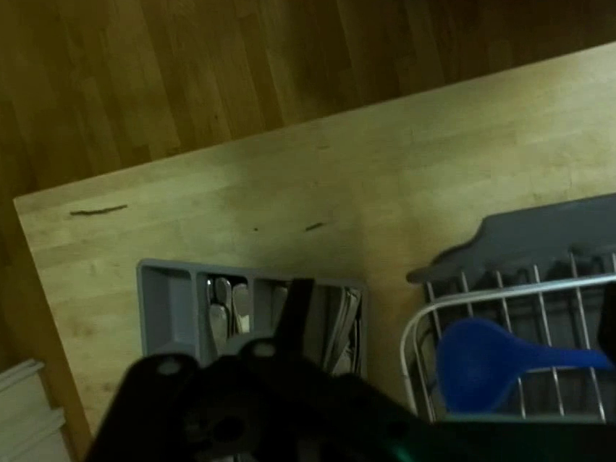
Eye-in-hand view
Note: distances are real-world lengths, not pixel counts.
The point at (x=334, y=44) lies at a distance from the point at (x=17, y=78) of about 1.12 metres.
The point at (x=84, y=329) is at a depth of 0.69 metres.
The distance from the point at (x=394, y=52) to the point at (x=428, y=279) is 1.03 metres.
